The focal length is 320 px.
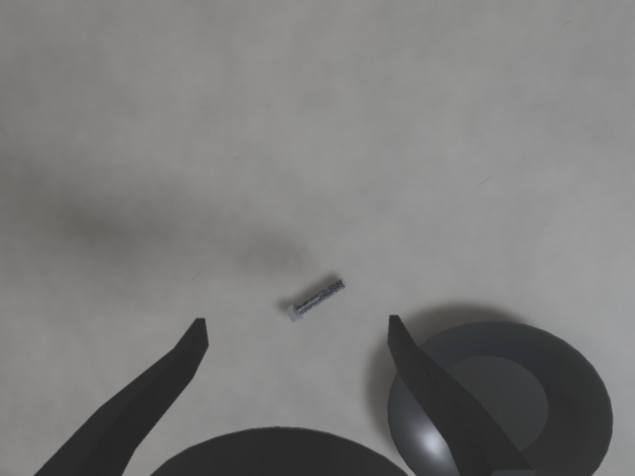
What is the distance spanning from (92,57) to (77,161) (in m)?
0.086

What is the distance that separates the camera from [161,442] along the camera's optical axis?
0.982 ft

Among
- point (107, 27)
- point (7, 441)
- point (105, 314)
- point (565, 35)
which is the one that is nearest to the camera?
point (565, 35)

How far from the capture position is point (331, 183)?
0.239 metres

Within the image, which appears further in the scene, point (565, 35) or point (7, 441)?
point (7, 441)

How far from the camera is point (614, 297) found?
220 millimetres

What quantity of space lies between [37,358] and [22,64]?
0.271 metres

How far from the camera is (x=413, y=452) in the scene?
244 millimetres

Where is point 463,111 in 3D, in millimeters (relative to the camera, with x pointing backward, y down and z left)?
(-218, -87, -100)

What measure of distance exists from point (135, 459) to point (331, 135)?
0.353m

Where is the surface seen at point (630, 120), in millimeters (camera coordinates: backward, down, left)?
(-203, -75, -199)

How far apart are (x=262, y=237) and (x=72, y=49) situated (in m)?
0.220

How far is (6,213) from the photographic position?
0.290m

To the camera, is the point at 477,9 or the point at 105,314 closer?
the point at 477,9

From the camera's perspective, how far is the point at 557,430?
232mm

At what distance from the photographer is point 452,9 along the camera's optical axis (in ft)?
0.688

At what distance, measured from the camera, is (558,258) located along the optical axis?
222 mm
